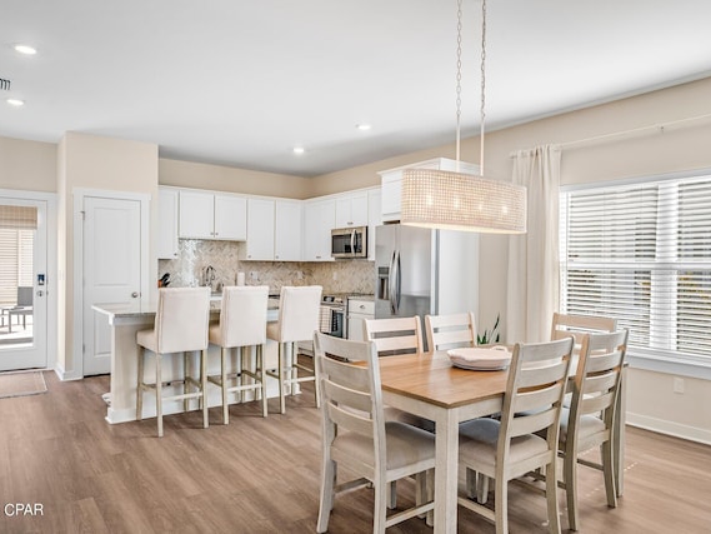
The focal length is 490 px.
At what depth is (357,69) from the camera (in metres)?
3.65

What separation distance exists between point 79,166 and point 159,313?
8.90ft

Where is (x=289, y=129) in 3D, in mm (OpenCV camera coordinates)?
(-700, -1454, 5232)

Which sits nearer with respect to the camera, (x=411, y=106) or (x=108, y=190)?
(x=411, y=106)

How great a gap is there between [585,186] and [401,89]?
1847 mm

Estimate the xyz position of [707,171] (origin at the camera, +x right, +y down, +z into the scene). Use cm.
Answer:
(259, -70, 365)

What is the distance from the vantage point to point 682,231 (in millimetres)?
3855

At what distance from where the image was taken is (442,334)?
10.6 ft

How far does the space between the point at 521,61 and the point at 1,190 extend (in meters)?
5.62

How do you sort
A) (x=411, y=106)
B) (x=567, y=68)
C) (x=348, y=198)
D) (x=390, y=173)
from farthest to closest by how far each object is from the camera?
1. (x=348, y=198)
2. (x=390, y=173)
3. (x=411, y=106)
4. (x=567, y=68)

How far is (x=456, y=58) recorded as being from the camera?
3.41 meters

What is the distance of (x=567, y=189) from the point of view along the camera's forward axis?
4.52 m

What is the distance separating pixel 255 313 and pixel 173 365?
34.7 inches

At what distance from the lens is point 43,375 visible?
565 cm

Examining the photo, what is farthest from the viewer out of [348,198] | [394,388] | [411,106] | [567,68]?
[348,198]

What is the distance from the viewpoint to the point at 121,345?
4051 millimetres

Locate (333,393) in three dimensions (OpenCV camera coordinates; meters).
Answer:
(-0.10, 0.57, 2.25)

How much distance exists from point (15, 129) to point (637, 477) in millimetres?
6464

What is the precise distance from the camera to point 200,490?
9.38ft

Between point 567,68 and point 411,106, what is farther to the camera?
point 411,106

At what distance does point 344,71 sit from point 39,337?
15.9ft

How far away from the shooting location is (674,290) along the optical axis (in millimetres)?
3900

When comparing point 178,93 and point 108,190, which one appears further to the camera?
point 108,190
